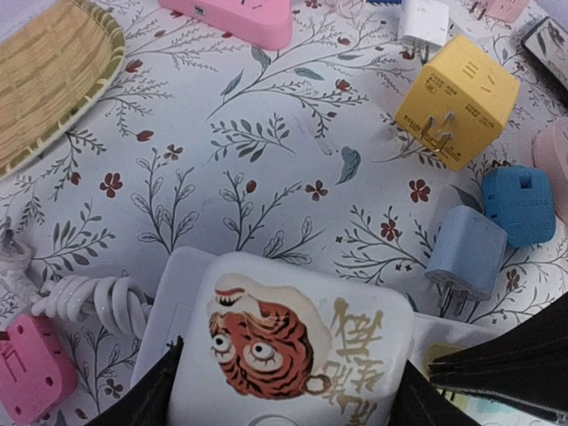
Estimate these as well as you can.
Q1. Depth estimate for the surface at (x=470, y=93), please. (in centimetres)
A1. 13.8 cm.

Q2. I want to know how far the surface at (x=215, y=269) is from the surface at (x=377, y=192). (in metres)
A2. 0.134 m.

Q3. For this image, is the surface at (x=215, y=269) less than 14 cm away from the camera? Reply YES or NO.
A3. YES.

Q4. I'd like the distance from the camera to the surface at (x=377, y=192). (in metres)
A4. 0.179 m.

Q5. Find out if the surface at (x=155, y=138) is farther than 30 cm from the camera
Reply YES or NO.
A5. NO.

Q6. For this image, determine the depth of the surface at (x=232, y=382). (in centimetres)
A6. 6.3 cm.

